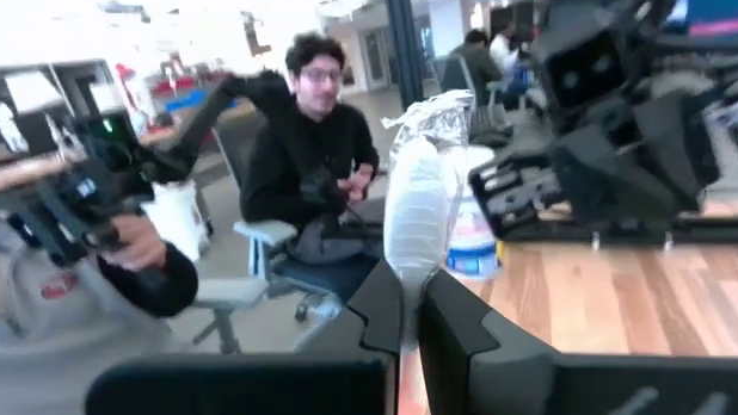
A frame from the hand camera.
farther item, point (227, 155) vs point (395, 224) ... Point (227, 155)
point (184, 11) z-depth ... 4251 millimeters
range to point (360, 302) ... 77 millimeters
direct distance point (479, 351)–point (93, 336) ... 881 millimeters
